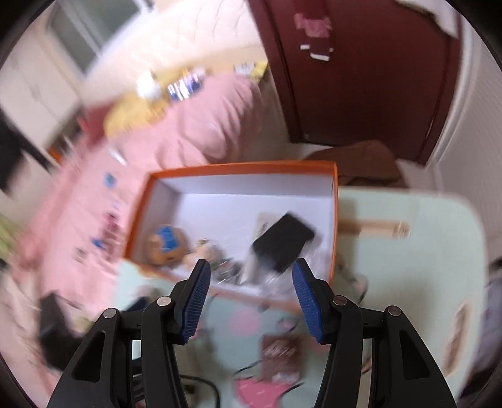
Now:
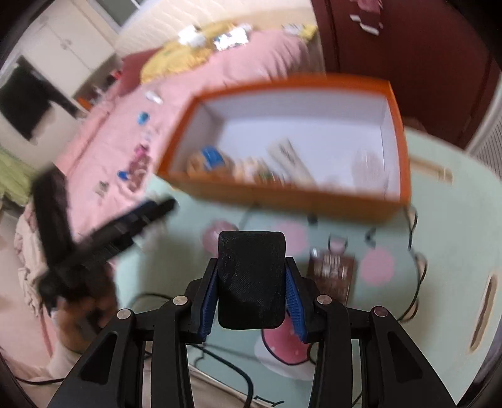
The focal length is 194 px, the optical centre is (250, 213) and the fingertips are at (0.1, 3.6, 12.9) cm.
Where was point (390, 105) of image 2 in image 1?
[334, 183]
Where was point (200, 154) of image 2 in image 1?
[159, 234]
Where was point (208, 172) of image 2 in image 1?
[165, 254]
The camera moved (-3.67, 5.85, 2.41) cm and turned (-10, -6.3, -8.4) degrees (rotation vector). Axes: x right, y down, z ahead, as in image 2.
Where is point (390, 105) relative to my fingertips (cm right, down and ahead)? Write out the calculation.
Same point in image 1: (334, 183)
Lens distortion: too large to triangulate
Depth by eye ≈ 13.1 cm
Right of the camera ≈ 13.8 cm
Down from the camera ≈ -10.6 cm
Offset = (right, down, depth) - fingertips = (13.8, -10.6, 13.1) - (0.1, 3.6, 12.9) = (13.7, -14.2, 0.2) cm
Between the fingers? no
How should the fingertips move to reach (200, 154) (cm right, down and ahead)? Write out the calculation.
Same point in image 1: (159, 234)
Lens distortion: too large to triangulate
Depth by eye ≈ 21.3 cm
Right of the camera ≈ -5.8 cm
Down from the camera ≈ -6.9 cm
Offset = (right, down, depth) - fingertips = (-5.8, -6.9, 21.3) - (0.1, 3.6, 12.9) = (-5.9, -10.5, 8.4) cm
Between the fingers? no
